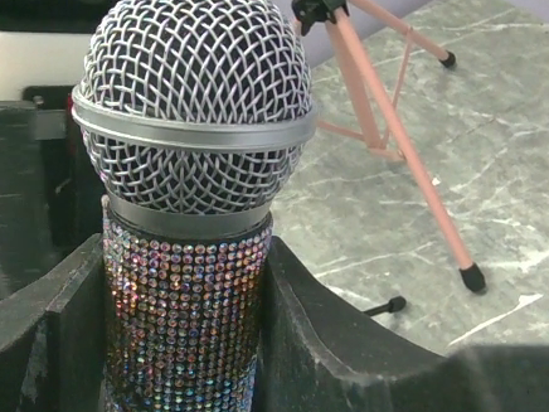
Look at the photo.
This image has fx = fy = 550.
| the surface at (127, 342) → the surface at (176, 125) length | 5.1 cm |
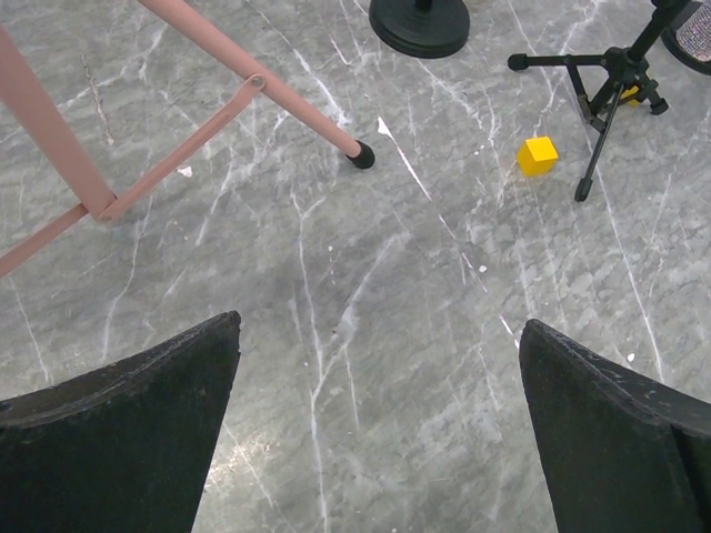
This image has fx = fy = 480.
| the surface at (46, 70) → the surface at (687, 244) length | 60.4 cm |
